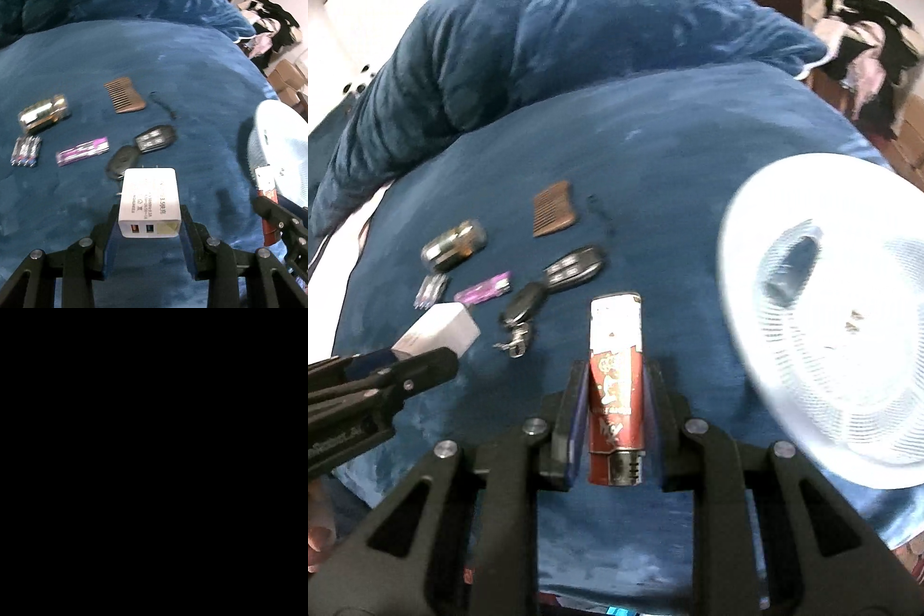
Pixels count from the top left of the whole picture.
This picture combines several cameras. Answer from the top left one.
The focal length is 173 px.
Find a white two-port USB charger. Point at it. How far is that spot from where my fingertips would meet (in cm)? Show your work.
Where the fingertips would meet: at (151, 212), depth ≈ 13.1 cm
White two-port USB charger: at (148, 204), depth ≈ 11.0 cm
Forward = object depth - fingertip depth = 11.0 - 13.1 = -2.1 cm
Right of the fingertips ≈ -0.2 cm
Down from the fingertips ≈ -1.1 cm
Straight-line distance = sqrt(forward^2 + right^2 + down^2) = sqrt((-2.1)^2 + (-0.2)^2 + (-1.1)^2) = 2.4 cm
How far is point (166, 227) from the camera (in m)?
0.108
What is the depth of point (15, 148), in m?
0.214
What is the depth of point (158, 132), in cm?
26.1
